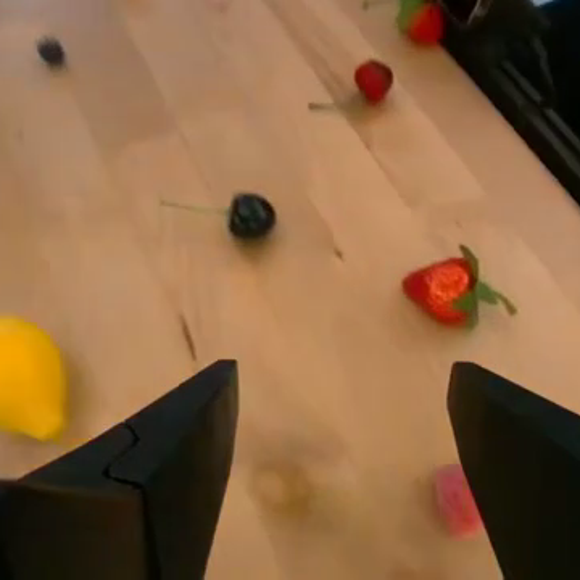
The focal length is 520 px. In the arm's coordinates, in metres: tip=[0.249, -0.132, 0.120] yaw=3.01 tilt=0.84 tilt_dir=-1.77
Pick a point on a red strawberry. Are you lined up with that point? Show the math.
Red strawberry: at (445, 287)
Spot straight below the gripper: (290, 481)
Offset right in the picture ≈ 0.073 m
Offset up in the picture ≈ 0.084 m
Picture right, in the arm's axes = (cos(yaw), sin(yaw)) = (cos(3.01), sin(3.01)) = (-0.991, 0.131)
Picture up, in the arm's axes = (-sin(yaw), cos(yaw)) = (-0.131, -0.991)
Move = offset right × picture right + offset up × picture up = 0.073 × (-0.991, 0.131) + 0.084 × (-0.131, -0.991) = (-0.083, -0.074) m
New position = tip + move = (0.249, -0.132) + (-0.083, -0.074) = (0.166, -0.206) m
Distance to move = √((-0.083)² + (-0.074)²) = 0.111 m
Lined up (within 0.02 m)? 0.111 ≥ 0.02, so no
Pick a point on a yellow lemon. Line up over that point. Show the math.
Yellow lemon: at (4, 379)
Spot straight below the gripper: (290, 481)
Offset right in the picture ≈ -0.111 m
Offset up in the picture ≈ 0.031 m
Picture right, in the arm's axes = (cos(yaw), sin(yaw)) = (cos(3.01), sin(3.01)) = (-0.991, 0.131)
Picture up, in the arm's axes = (-sin(yaw), cos(yaw)) = (-0.131, -0.991)
Move = offset right × picture right + offset up × picture up = -0.111 × (-0.991, 0.131) + 0.031 × (-0.131, -0.991) = (0.106, -0.045) m
New position = tip + move = (0.249, -0.132) + (0.106, -0.045) = (0.355, -0.177) m
Distance to move = √(0.106² + (-0.045)²) = 0.115 m
Lined up to begin with (within 0.02 m)? 0.115 ≥ 0.02, so no
